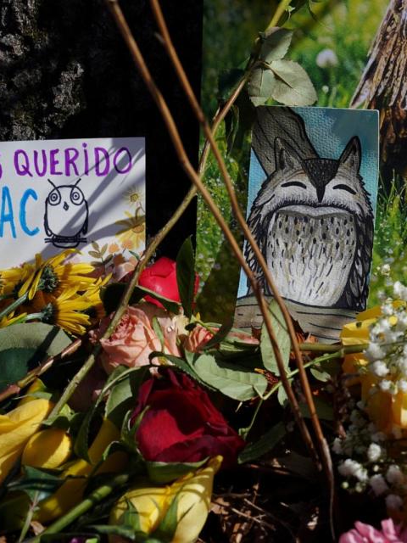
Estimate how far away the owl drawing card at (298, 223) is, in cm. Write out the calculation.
Edge pixels: (341, 108), (318, 342)
Physical span ≈ 28.0 cm
Span in pixels = √((341 − 318)² + (342 − 108)²) = 235 px
Focal length ≈ 700 px
Depth = focal length × physical span ÷ span in pixels = 700 × 28.0 ÷ 235 = 83.4 cm
